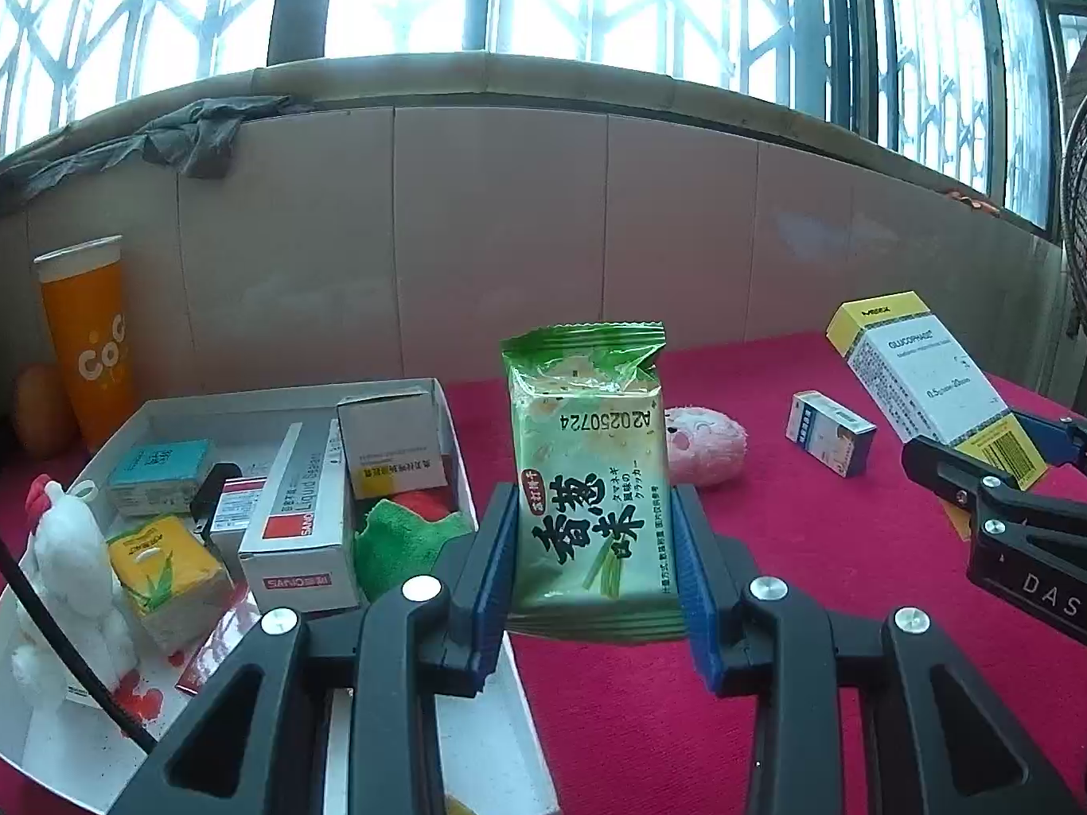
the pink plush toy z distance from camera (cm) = 27.9
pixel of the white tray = x=449, y=421
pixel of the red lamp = No red lamp in view
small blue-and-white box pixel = x=832, y=441
